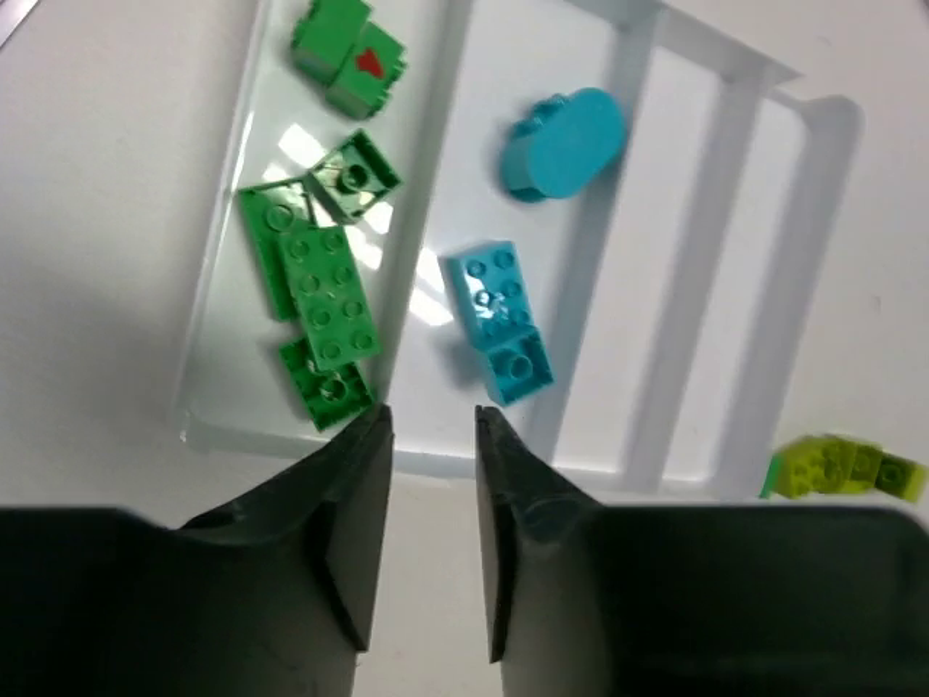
In the picture, is the white tray at [669, 279] further left or further right than the green brick at [353, 177]? Format: JSON
Answer: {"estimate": "right"}
Taking the green lego at [321, 269] as the fixed target, in which direction, right or left, must the white tray at [669, 279] travel within the frame? Format: JSON
Answer: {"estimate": "left"}
Moving 14 inches along the pointing direction, do the gripper's fingertips undershoot the white tray at [669, 279]? Format: JSON
Answer: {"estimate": false}
